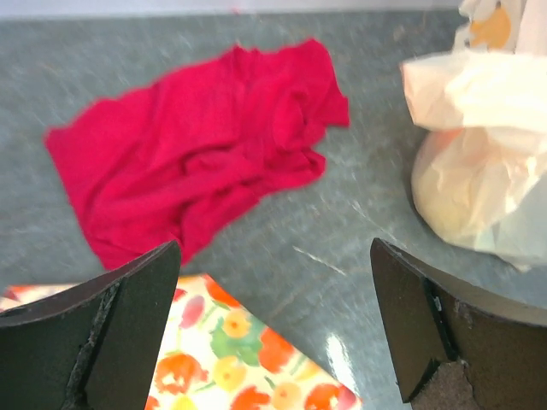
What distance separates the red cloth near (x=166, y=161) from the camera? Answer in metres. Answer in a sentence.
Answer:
From the viewpoint of this photo, the red cloth near (x=166, y=161) is 0.38 metres away.
